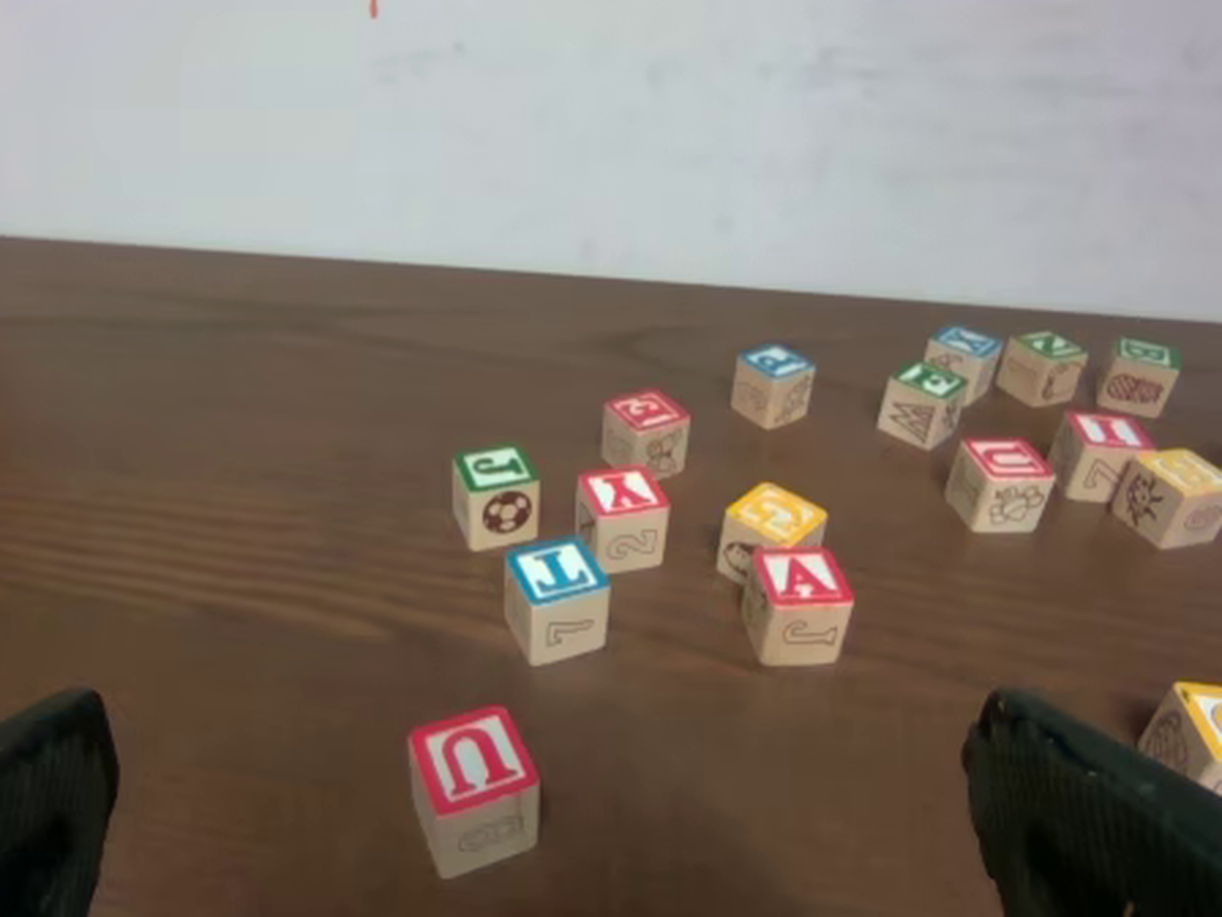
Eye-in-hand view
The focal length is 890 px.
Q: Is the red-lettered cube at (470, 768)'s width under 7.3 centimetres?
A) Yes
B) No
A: A
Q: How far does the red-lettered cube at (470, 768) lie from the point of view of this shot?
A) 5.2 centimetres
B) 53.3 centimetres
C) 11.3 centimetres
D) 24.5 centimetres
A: D
